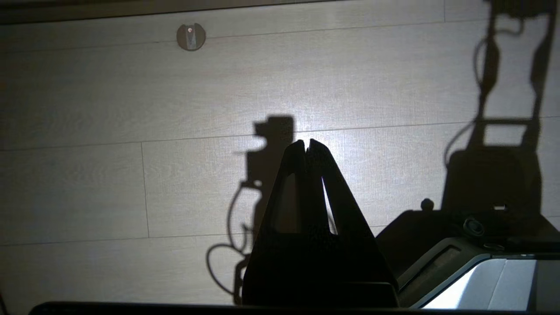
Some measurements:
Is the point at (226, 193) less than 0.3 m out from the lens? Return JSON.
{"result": false}

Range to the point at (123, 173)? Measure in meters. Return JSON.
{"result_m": 0.576}

